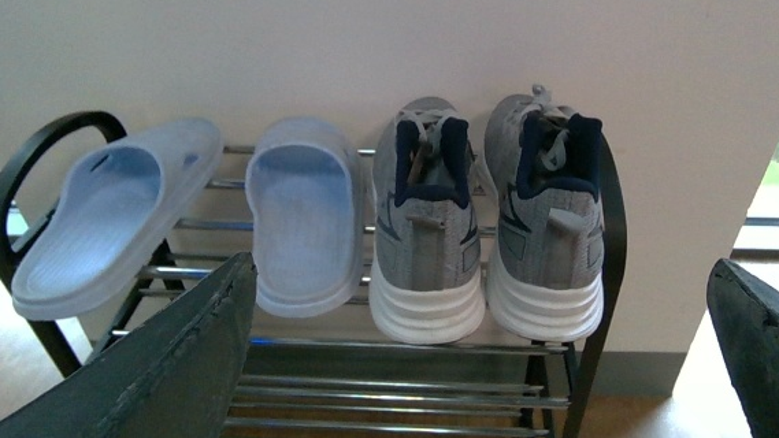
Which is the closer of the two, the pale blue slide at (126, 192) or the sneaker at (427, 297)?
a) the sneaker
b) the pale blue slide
a
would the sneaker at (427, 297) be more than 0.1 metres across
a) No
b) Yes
a
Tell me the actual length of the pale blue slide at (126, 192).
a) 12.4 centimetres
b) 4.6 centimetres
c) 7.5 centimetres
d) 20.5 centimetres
d
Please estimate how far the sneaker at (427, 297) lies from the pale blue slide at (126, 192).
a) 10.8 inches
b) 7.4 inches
a
